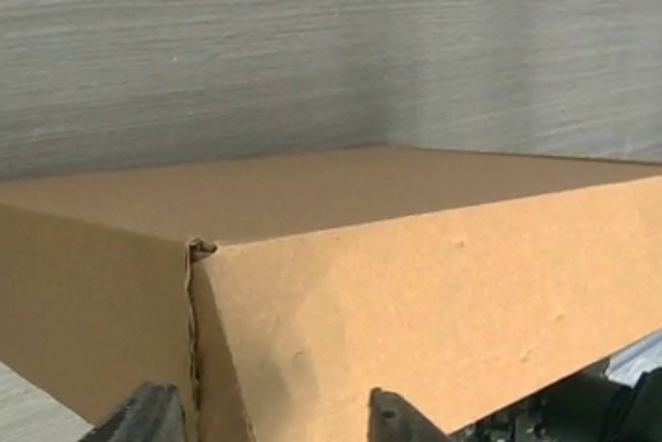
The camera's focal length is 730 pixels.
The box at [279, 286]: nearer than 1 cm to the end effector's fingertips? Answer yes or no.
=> No
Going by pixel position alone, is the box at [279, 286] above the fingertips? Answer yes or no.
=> Yes
